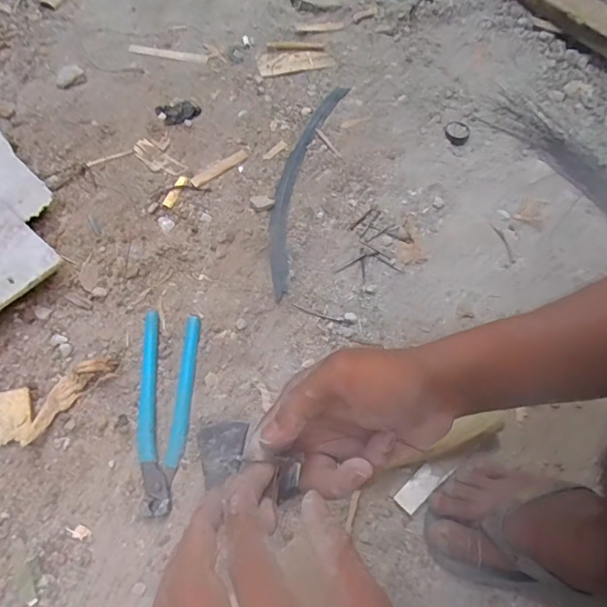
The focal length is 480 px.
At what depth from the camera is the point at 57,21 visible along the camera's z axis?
85.8cm

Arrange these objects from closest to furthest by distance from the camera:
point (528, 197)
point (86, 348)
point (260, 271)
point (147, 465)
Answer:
1. point (147, 465)
2. point (86, 348)
3. point (260, 271)
4. point (528, 197)

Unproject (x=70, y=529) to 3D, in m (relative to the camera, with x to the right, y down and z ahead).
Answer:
(-0.227, 0.220, 0.469)

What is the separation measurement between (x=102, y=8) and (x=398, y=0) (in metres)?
0.56

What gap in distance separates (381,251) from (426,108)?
0.980ft

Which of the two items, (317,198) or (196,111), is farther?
(196,111)

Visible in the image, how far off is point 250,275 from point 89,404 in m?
0.24

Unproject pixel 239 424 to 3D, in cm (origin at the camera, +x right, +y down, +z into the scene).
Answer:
(-7.0, 13.3, 52.5)

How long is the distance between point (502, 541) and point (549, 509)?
53 mm

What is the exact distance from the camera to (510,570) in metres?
0.44

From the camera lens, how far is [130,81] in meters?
0.78

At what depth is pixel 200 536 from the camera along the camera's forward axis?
217 mm

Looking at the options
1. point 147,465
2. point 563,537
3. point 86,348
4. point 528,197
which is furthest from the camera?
point 528,197

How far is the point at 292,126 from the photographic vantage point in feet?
2.48

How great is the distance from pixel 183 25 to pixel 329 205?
48.8 centimetres

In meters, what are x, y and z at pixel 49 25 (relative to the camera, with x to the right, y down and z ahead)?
(-0.452, -0.495, 0.855)

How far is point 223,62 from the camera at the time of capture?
32.66 inches

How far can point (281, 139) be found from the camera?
0.73m

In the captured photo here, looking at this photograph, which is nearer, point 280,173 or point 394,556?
point 394,556

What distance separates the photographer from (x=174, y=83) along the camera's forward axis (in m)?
0.79

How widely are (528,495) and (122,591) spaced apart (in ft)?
1.28

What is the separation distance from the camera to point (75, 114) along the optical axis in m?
0.74

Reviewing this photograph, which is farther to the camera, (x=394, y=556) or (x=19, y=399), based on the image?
(x=19, y=399)
